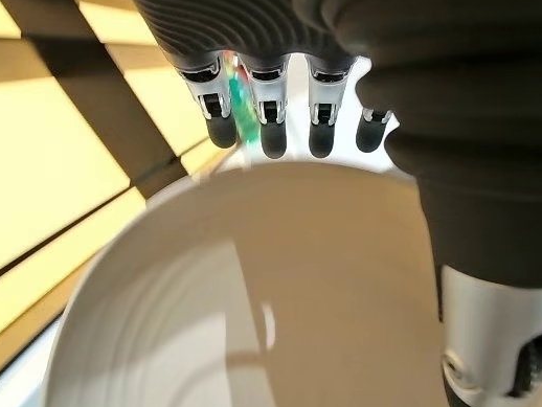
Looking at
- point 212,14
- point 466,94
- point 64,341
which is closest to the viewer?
point 466,94

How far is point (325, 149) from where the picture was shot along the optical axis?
184 mm

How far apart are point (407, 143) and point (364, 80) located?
0.053 ft

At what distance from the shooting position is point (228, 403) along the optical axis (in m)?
0.144

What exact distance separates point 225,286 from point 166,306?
27mm

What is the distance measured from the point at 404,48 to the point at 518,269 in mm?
45

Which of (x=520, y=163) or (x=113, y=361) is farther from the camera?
(x=113, y=361)

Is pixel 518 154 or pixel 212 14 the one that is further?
pixel 212 14

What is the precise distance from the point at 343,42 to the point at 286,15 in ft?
0.086

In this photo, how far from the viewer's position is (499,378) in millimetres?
69

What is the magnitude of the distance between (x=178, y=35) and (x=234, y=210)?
7.7cm

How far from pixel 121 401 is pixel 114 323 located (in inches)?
1.20

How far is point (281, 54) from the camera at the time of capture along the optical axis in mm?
107

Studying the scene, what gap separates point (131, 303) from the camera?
14.6 cm

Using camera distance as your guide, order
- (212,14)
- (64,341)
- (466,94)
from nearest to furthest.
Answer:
(466,94) → (212,14) → (64,341)

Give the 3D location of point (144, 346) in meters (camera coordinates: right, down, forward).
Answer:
(-0.054, 0.062, 0.143)

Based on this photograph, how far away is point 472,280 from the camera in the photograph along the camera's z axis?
64mm

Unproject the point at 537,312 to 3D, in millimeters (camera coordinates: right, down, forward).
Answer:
(51, 21, 60)

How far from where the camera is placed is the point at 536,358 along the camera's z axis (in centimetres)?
6.4

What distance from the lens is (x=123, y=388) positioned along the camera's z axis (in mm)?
136

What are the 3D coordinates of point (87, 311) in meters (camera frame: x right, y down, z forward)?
(-0.075, 0.044, 0.138)

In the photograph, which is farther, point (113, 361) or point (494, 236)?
point (113, 361)

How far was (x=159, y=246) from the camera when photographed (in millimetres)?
151
